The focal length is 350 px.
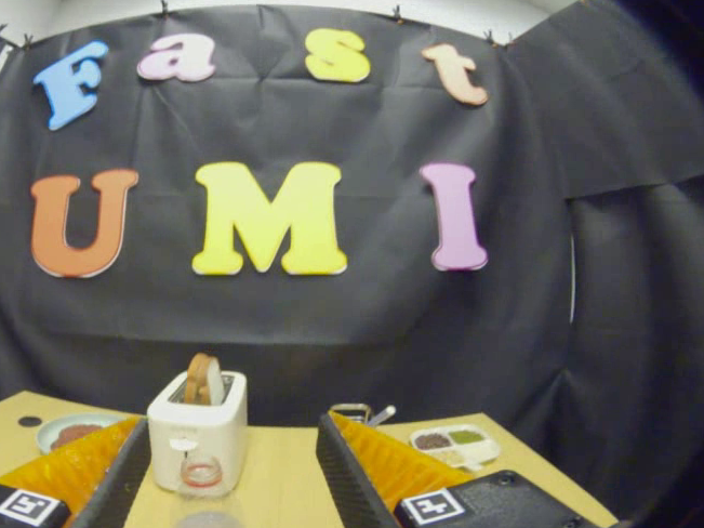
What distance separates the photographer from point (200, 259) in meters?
0.705

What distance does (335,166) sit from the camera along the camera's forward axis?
0.807 meters

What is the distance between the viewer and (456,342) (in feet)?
2.594

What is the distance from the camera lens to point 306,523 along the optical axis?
0.335 m

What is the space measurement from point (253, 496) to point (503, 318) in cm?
70.3

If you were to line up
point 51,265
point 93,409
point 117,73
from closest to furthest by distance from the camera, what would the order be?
point 93,409 → point 51,265 → point 117,73

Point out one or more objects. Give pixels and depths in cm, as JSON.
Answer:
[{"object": "white toaster", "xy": [197, 431], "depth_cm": 34.4}]

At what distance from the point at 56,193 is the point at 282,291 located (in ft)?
2.182

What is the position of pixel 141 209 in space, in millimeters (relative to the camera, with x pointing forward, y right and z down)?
(701, -471, -155)

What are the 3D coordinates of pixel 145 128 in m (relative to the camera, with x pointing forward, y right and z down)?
(0.732, -0.490, -0.416)

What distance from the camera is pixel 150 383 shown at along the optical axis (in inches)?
25.07

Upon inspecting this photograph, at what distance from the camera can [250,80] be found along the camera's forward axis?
80.8cm

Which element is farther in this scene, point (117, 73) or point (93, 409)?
point (117, 73)

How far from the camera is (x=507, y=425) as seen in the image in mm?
813

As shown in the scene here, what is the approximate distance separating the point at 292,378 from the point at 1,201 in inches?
37.96

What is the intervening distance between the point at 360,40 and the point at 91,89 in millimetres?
839

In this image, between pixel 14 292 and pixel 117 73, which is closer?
pixel 14 292

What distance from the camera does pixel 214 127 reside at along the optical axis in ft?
2.517
